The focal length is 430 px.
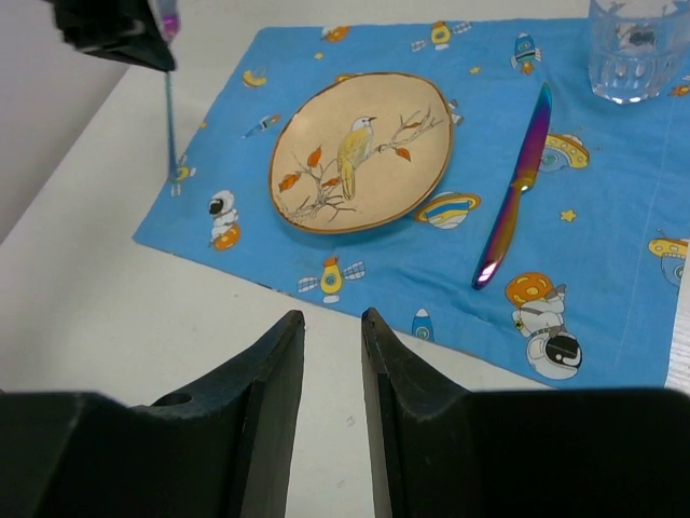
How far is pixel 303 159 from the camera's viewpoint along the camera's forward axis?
1.533ft

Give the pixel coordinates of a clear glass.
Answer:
[636,49]

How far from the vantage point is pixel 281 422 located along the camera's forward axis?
0.101 m

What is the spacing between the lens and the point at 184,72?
2.137 ft

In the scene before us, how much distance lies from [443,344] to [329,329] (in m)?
0.102

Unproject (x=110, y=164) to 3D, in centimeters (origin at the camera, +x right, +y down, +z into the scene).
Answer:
(-34.8, -14.3, 62.1)

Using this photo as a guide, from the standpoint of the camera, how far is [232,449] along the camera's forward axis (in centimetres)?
6.1

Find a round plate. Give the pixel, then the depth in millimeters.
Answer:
[361, 151], 442 millimeters

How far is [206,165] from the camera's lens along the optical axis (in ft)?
1.763

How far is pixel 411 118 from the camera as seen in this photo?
0.435 metres

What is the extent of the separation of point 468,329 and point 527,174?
0.147m

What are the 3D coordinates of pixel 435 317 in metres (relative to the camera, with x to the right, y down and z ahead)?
(0.072, 0.045, 0.347)

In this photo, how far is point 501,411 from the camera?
0.107 feet

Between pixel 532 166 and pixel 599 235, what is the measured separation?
0.083m

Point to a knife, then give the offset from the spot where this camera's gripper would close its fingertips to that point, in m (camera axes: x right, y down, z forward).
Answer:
(515, 189), offset (0.151, -0.082, 0.216)

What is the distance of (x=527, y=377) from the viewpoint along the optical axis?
30.5 cm

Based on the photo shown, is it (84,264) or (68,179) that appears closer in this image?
(84,264)

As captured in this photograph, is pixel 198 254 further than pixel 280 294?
Yes

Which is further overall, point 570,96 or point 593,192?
point 570,96

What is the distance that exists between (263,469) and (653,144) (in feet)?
1.293
